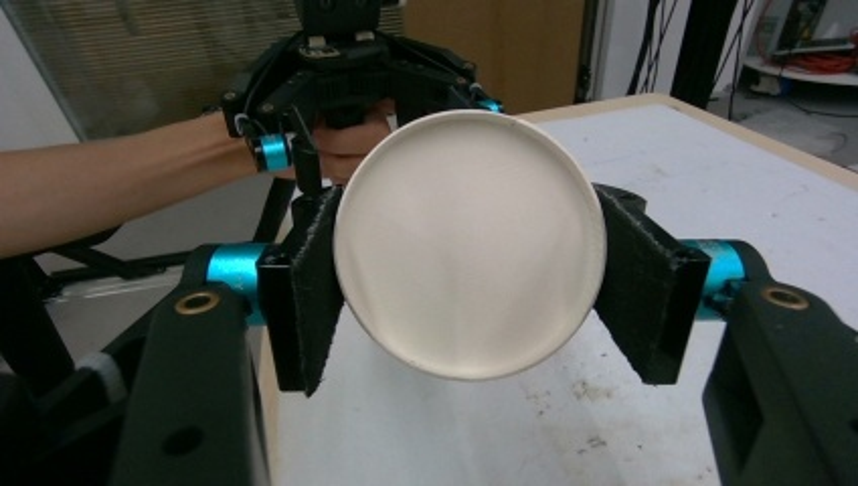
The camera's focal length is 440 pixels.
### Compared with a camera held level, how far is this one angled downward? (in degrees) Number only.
35

